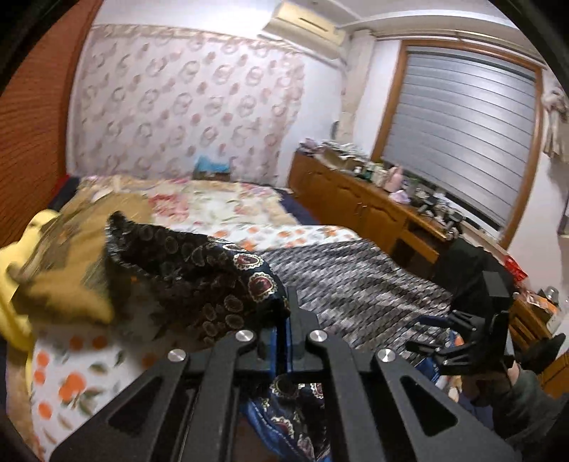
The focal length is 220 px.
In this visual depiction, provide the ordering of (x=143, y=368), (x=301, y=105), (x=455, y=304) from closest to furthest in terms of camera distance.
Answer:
1. (x=143, y=368)
2. (x=455, y=304)
3. (x=301, y=105)

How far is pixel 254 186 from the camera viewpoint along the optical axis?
1575mm

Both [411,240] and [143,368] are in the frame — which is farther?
[411,240]

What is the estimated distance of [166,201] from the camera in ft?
3.48

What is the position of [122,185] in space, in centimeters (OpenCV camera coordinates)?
(-95.2, -30.4, 103.0)

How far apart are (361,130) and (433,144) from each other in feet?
2.65

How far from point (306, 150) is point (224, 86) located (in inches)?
42.69

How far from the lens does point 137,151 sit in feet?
5.19

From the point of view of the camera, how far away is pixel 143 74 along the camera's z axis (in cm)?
121.4

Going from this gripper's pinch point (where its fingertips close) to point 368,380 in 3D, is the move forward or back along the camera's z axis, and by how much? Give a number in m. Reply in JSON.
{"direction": "back", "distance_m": 0.068}

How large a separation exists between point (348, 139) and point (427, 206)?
1.19 metres

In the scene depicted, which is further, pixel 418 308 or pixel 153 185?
pixel 153 185

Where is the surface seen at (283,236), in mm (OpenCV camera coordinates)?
(4, 0, 481)

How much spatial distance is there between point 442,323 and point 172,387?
0.35 metres

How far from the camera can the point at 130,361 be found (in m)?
0.16

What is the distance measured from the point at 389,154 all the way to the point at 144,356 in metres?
2.21

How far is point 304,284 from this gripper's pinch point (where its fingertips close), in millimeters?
227

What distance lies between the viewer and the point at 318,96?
204.9cm

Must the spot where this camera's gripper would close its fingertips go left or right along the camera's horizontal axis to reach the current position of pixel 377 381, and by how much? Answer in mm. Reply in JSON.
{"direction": "right", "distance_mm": 33}

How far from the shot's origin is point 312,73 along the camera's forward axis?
1859mm

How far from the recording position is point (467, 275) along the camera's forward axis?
0.58m

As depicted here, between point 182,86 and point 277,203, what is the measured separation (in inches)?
55.63

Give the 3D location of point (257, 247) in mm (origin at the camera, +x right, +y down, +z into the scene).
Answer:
(-47, 22, 416)

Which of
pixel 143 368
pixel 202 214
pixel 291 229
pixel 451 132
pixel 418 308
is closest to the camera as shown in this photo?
pixel 143 368

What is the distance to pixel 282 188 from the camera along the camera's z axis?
251.7cm

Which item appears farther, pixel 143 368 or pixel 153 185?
pixel 153 185

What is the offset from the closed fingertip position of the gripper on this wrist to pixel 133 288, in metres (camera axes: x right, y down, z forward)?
(-0.190, 0.032, 0.099)
